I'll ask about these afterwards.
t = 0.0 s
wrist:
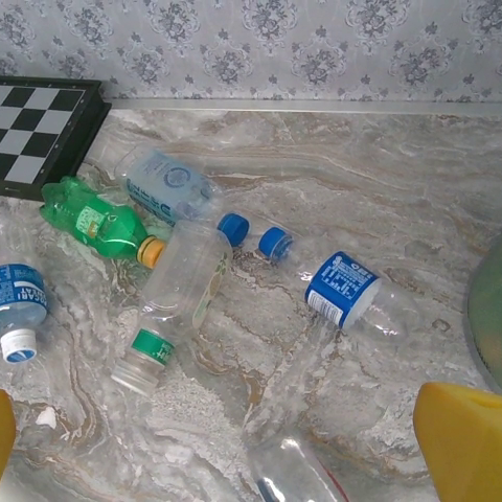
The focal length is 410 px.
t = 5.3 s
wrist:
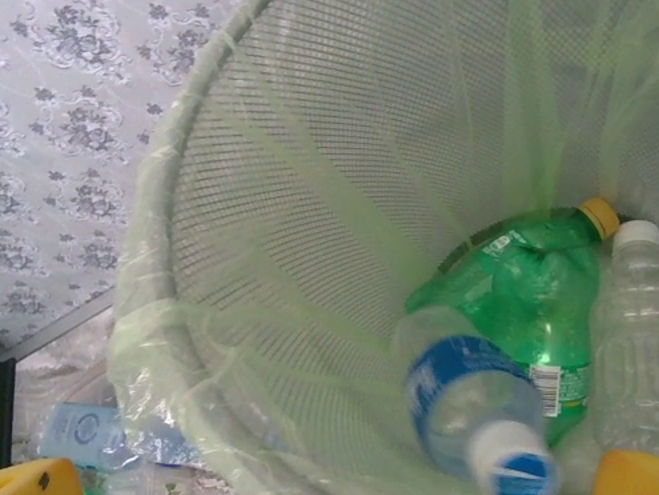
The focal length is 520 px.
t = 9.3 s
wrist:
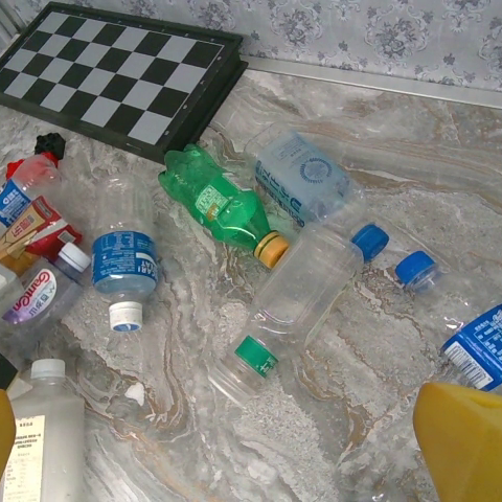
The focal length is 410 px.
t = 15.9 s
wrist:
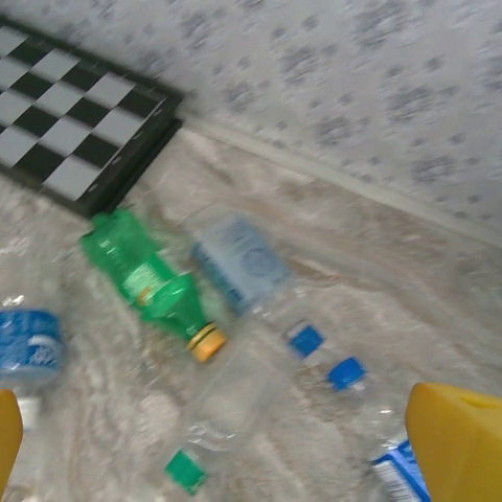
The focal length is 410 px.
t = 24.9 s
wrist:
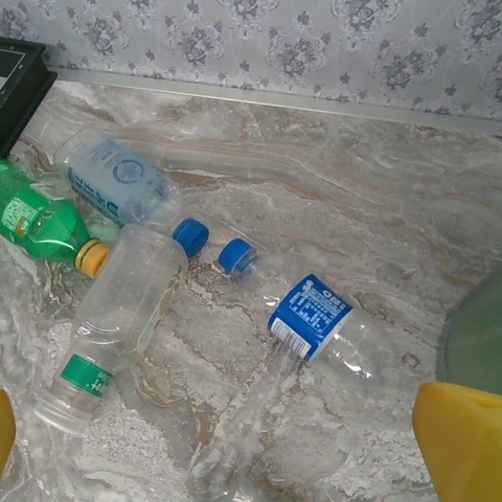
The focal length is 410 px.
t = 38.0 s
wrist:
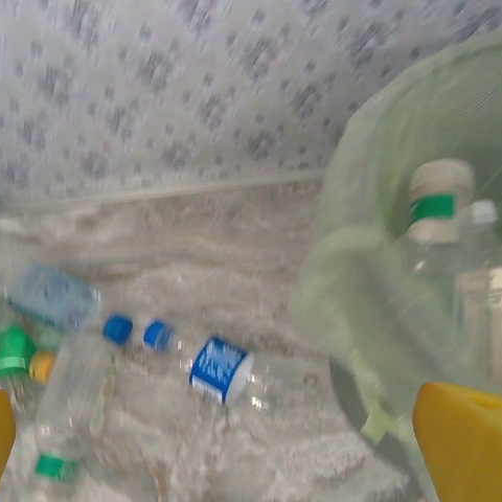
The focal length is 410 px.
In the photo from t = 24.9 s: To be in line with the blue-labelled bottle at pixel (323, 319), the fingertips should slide 8cm to the right.
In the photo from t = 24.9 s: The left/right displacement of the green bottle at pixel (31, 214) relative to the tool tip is 15cm to the left.
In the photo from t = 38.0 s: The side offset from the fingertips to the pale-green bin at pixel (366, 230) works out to 7cm to the right.
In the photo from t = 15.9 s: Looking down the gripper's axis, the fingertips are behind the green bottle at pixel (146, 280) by 23cm.
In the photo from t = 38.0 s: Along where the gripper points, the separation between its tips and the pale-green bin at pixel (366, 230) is 9cm.
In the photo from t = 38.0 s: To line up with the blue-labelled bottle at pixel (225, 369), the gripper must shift right.
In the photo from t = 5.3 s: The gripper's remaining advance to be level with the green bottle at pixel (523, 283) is 26cm.
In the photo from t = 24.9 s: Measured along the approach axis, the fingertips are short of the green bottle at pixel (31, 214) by 26cm.
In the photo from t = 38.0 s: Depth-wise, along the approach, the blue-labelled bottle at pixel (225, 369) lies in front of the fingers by 23cm.
